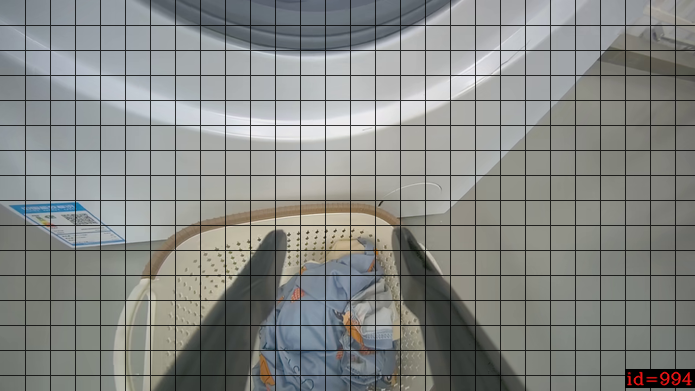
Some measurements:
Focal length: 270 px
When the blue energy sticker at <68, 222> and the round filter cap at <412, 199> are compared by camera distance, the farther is the round filter cap.
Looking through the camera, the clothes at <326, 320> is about 30 cm away.
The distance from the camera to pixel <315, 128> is 27 cm.
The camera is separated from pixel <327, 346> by 30 cm.
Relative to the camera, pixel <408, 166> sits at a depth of 35 cm.
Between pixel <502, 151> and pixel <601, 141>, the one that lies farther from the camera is pixel <601, 141>.
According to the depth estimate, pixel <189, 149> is 24 cm from the camera.
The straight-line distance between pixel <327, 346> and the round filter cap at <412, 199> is 25 cm.
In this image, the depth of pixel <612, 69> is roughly 126 cm.
